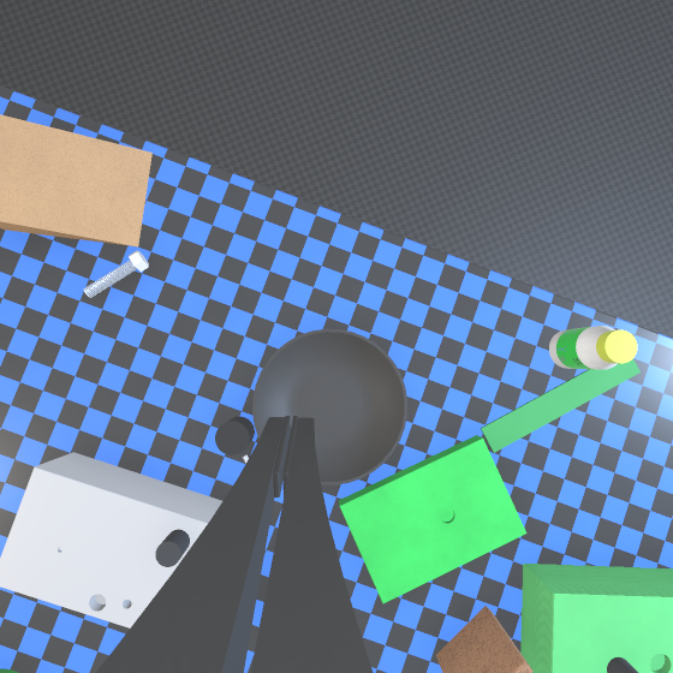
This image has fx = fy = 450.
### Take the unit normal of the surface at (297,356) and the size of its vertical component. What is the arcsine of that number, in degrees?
46°.

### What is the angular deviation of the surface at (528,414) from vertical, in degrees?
90°.

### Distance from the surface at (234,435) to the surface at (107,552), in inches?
5.7 inches.

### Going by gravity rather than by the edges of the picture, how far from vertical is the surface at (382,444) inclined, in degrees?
38°.

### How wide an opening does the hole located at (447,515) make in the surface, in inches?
0.6 inches.

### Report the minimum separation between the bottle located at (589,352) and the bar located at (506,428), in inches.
0.3 inches.

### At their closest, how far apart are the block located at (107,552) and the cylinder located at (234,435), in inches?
2.2 inches.

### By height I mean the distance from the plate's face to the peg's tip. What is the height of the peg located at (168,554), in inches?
1.1 inches.

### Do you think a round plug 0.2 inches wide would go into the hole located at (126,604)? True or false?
True.

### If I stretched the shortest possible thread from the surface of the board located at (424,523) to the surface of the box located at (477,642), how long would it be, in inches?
2.2 inches.

